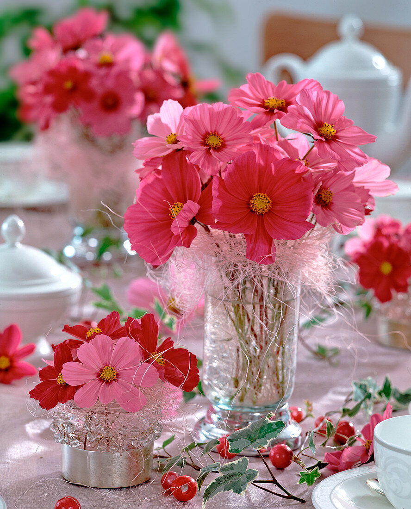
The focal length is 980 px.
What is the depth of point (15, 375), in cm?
81.2
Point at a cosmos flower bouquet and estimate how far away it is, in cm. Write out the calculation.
Pixel: (252, 220)
Opposite edges: (226, 421), (267, 80)
Span in pixels = sqrt((267 - 226)**2 + (421 - 80)**2) = 343 px
Real span ~ 23.5 cm
Depth = focal length * real span / span in pixels = 980 * 23.5 / 343 = 67.1 cm
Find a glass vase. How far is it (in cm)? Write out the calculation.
Pixel: (249, 352)
Opposite edges: (246, 452), (252, 275)
Span in pixels = sqrt((252 - 246)**2 + (452 - 275)**2) = 177 px
Real span ~ 12.6 cm
Depth = focal length * real span / span in pixels = 980 * 12.6 / 177 = 69.8 cm
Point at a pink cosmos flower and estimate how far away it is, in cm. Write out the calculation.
Pixel: (263, 201)
Opposite edges: (255, 146), (271, 262)
Span in pixels = sqrt((271 - 255)**2 + (262 - 146)**2) = 117 px
Real span ~ 7.7 cm
Depth = focal length * real span / span in pixels = 980 * 7.7 / 117 = 64.5 cm
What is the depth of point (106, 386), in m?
0.635
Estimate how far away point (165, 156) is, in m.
0.672
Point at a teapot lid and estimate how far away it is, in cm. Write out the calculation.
Pixel: (351, 57)
Opposite edges: (319, 50), (400, 71)
Span in pixels = sqrt((400 - 319)**2 + (71 - 50)**2) = 84 px
Real span ~ 10.0 cm
Depth = focal length * real span / span in pixels = 980 * 10.0 / 84 = 116.7 cm
